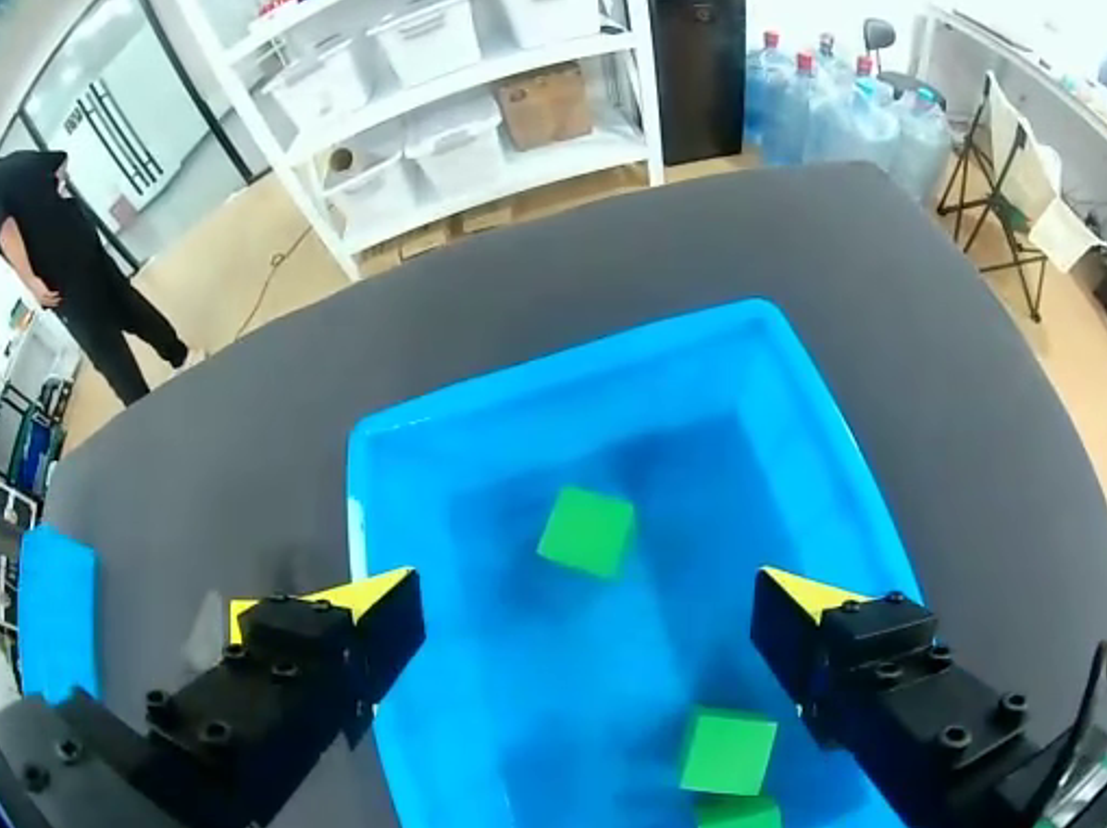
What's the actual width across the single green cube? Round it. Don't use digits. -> three centimetres
